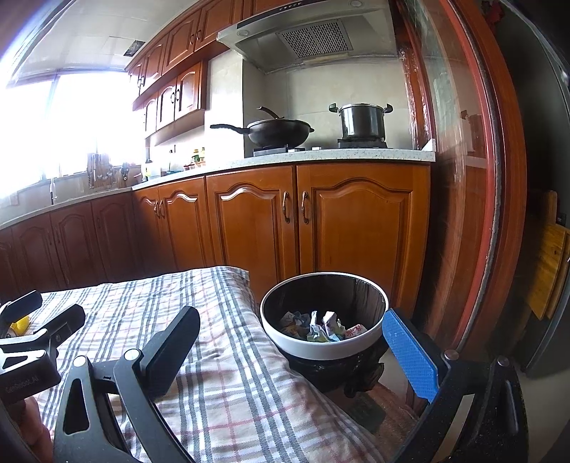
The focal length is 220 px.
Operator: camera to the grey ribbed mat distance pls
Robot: Can't see any grey ribbed mat.
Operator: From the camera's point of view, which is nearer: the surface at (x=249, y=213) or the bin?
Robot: The bin.
